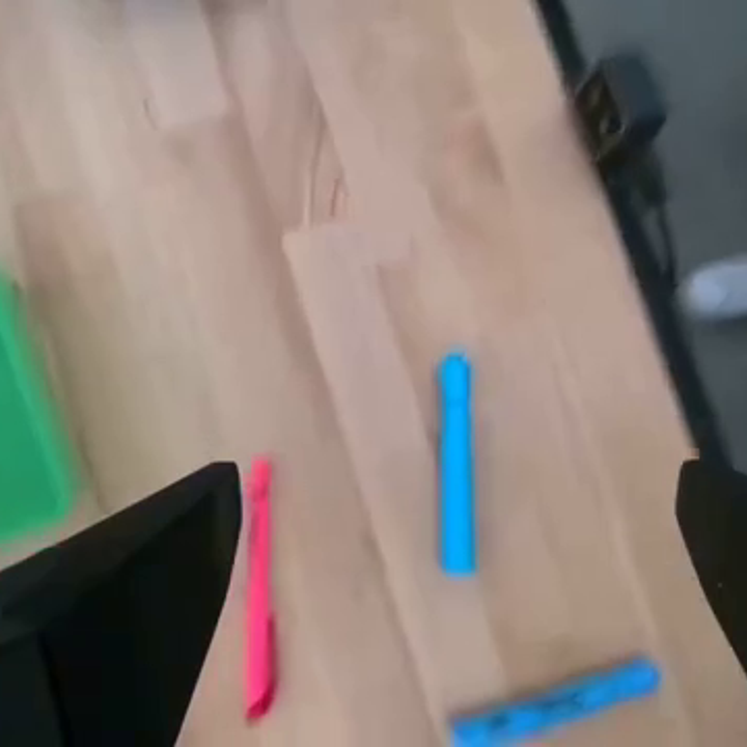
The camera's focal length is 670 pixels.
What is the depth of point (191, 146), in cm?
39.1
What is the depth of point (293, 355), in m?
0.385
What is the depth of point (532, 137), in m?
0.413
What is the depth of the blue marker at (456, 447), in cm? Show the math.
Actual span ≈ 12.2 cm
Endpoints: (455, 353), (458, 573)
Span in pixels = √((458 - 455)² + (573 - 353)²) = 220 px
Distance from the camera = focal length × actual span / span in pixels = 670 × 12.2 / 220 = 37.2 cm
